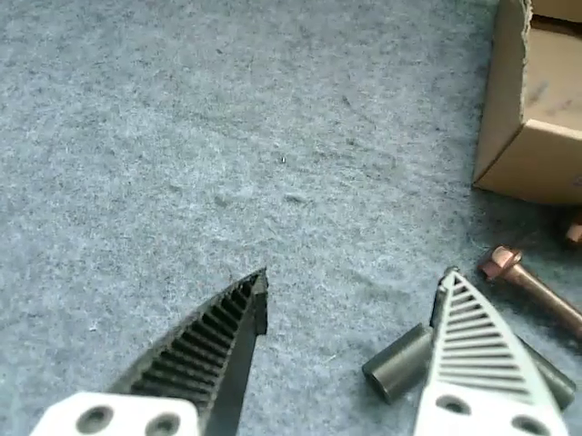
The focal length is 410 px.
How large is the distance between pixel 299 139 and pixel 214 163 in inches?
1.89

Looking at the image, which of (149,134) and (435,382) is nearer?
(435,382)

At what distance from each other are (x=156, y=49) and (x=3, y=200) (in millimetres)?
123

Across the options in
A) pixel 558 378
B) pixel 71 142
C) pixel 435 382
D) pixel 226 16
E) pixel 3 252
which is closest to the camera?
pixel 435 382

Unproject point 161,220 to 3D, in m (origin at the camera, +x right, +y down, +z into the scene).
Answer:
(-0.064, 0.001, 0.204)

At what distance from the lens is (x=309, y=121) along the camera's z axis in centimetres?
22.9

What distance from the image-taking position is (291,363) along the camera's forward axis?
17.3cm

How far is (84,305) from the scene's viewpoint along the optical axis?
18.6cm

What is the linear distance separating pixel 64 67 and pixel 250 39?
4.51 inches

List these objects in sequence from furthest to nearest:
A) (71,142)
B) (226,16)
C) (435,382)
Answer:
(226,16)
(71,142)
(435,382)

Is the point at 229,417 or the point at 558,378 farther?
the point at 558,378

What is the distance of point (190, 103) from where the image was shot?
23.6 centimetres

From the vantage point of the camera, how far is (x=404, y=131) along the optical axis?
0.225 metres

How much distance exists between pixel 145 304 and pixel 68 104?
133mm

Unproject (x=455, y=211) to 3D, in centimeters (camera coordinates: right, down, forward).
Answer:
(8.1, -0.3, 20.3)

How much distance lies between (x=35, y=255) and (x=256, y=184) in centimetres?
11.1

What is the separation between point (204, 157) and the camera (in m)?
0.220

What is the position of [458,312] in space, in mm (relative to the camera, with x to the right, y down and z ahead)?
(43, 24, 105)

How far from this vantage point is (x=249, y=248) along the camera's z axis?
0.643 feet

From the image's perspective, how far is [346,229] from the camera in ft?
0.654

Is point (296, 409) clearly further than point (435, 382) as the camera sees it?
Yes

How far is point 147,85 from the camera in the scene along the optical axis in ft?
0.794

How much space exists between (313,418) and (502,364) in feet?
0.317
